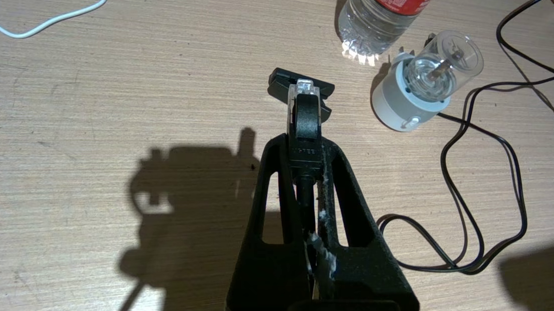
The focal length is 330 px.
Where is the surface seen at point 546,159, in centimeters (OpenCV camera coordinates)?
(31.8, 0.5, 38.1)

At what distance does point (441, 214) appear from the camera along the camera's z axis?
31.5 centimetres

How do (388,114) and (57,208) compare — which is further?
(388,114)

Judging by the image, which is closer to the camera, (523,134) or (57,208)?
(57,208)

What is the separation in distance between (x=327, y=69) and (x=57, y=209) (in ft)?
0.941

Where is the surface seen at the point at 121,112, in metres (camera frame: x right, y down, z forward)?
(-0.138, -0.038, 0.282)

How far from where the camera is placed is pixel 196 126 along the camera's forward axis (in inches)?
11.56

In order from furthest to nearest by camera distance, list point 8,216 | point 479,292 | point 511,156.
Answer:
point 511,156
point 479,292
point 8,216

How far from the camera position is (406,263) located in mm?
283

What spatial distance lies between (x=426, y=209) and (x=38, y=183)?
0.337 m

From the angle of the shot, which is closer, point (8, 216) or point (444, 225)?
point (8, 216)

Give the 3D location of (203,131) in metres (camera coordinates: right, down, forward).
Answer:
(-0.068, -0.022, 0.293)

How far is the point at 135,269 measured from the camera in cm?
23.1

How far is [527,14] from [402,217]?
17.79 inches

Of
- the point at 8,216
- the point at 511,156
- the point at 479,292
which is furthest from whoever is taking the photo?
the point at 511,156

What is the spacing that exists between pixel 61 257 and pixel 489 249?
1.210 ft

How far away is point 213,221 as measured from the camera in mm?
260

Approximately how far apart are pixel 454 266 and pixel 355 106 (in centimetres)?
18.1

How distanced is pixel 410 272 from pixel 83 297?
0.258 m

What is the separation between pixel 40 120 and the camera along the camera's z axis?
26.2 cm

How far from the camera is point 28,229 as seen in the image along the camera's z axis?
0.741ft

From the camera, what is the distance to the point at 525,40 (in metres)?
0.482

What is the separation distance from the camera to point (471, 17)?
0.475m
